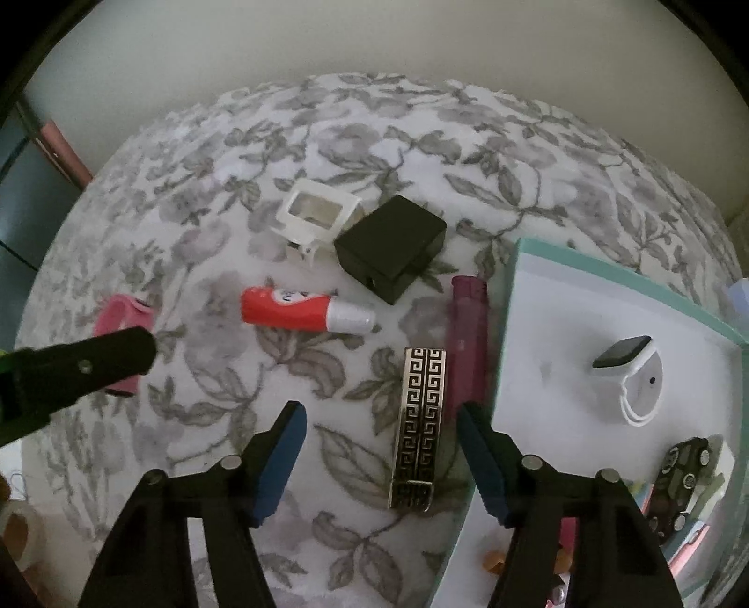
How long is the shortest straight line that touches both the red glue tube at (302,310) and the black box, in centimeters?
1.0

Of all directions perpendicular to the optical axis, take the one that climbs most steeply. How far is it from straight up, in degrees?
65

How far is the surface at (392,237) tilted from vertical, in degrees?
85

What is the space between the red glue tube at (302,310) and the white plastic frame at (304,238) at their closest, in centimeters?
2.7

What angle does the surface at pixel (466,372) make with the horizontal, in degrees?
16

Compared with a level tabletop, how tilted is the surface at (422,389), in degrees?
1

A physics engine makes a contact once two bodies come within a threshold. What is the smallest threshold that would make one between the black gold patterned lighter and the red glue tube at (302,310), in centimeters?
2.2

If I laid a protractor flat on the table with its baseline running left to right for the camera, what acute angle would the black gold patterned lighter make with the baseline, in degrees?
83

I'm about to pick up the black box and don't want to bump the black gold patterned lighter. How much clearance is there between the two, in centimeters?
2.9

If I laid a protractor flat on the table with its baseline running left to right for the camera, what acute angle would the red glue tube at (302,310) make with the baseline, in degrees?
9

